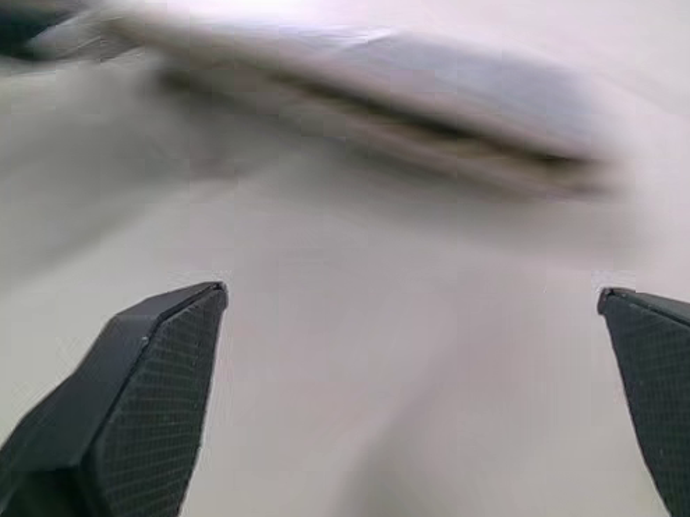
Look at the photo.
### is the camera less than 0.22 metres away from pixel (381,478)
Yes

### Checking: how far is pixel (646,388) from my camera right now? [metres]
0.086 metres

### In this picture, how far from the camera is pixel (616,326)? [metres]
0.096 metres

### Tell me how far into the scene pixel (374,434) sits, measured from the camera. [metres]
0.140 metres

